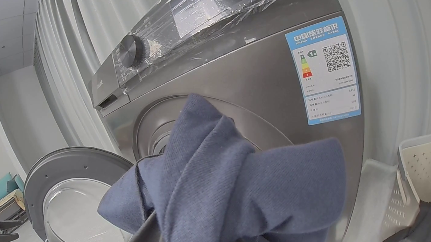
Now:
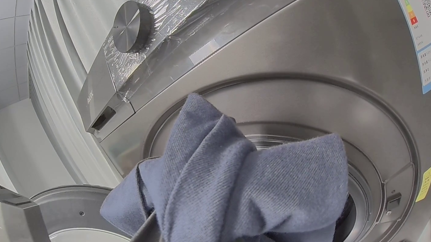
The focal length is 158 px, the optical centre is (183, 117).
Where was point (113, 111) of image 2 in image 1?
[115, 97]
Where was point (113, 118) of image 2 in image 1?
[115, 102]
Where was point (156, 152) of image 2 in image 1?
[142, 131]
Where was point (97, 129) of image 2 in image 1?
[103, 108]
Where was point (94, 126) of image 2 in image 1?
[100, 105]
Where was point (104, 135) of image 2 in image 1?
[107, 112]
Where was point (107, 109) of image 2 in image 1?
[112, 96]
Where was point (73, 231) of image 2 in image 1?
[76, 180]
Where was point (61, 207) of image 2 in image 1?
[71, 162]
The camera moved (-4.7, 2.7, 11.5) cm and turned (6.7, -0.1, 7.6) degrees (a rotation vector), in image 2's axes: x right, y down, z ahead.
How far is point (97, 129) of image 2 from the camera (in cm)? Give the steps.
Same point in image 1: (103, 108)
Lens distortion: too large to triangulate
Depth ≈ 32.5 cm
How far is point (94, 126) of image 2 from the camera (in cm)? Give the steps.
Same point in image 1: (100, 105)
Lens distortion: too large to triangulate
Depth ≈ 31.9 cm
